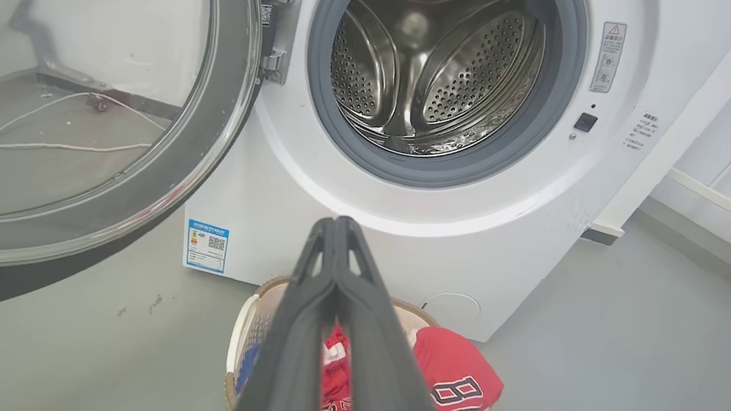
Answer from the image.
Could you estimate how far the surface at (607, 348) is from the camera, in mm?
890mm
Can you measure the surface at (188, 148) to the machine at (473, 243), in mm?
441mm
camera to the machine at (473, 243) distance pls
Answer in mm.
591mm
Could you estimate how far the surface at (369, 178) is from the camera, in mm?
551mm
